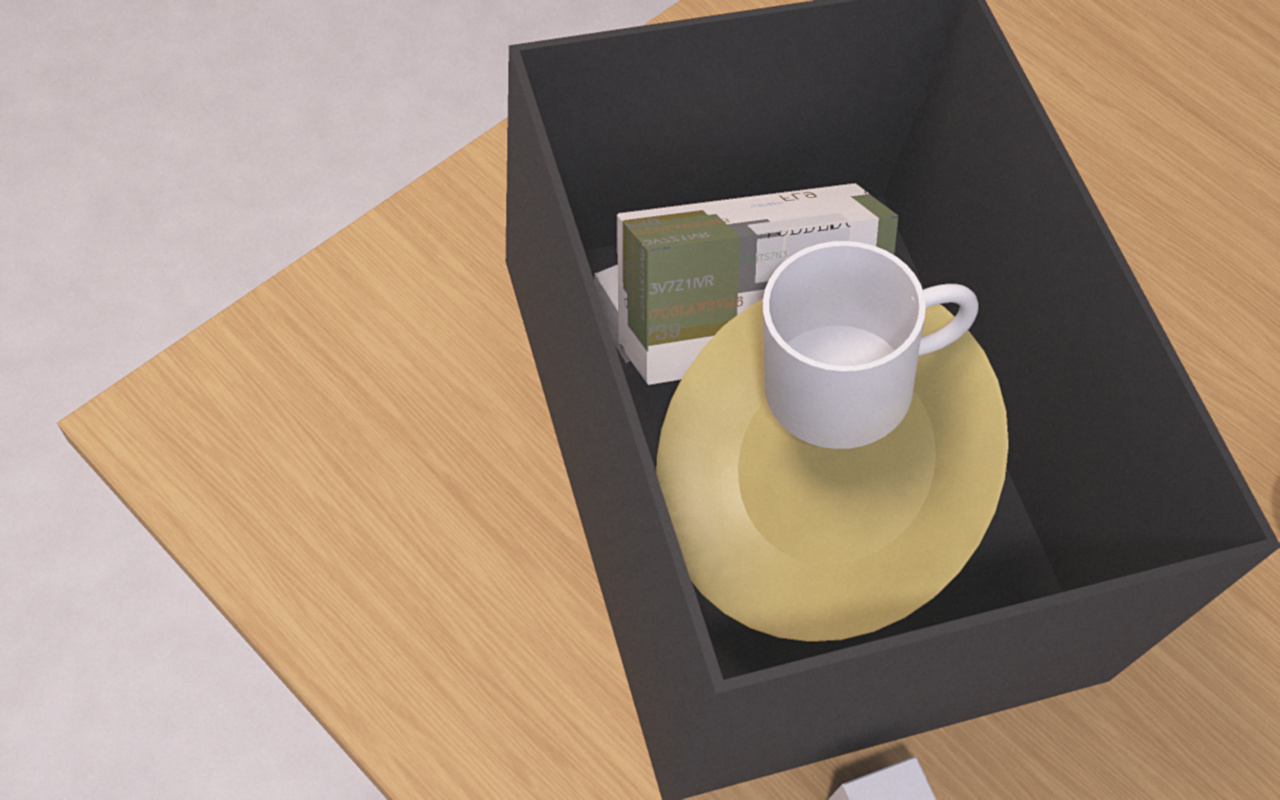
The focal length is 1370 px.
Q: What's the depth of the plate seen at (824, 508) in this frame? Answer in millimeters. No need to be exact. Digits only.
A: 821
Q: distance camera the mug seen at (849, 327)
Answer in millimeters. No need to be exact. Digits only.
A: 821
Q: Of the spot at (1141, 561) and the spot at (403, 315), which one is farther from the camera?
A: spot at (403, 315)
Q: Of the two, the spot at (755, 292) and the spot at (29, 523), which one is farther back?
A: spot at (29, 523)
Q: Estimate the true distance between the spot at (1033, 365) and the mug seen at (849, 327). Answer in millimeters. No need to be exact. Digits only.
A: 141
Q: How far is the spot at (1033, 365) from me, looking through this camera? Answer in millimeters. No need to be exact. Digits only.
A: 879
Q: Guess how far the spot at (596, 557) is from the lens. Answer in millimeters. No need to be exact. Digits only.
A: 865
